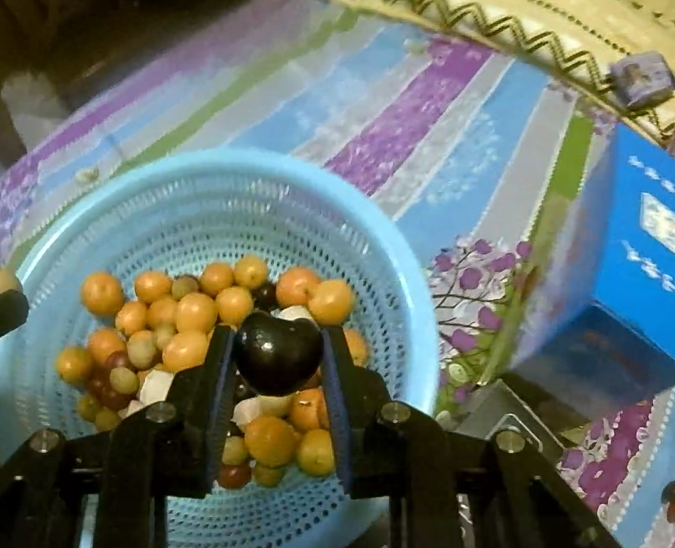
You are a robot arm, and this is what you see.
Report the depth value at the point at (x=512, y=88). Give it in mm.
=> 505 mm
Under 600 mm from the camera, the point at (x=548, y=128)?
=> Yep
Please tell me whether the point at (x=63, y=81) or the point at (x=275, y=61) is farther from the camera.
=> The point at (x=63, y=81)
Give me the range from the camera to the point at (x=259, y=505). Give it in mm.
=> 258 mm
What's the camera depth reading for the point at (x=159, y=270), in mm?
=> 359 mm
Depth of the point at (x=185, y=232) from the viewer, in mm?
=> 352 mm
Kindly provide the distance between the point at (x=275, y=61) and the point at (x=259, y=505). Give it in mm.
=> 597 mm
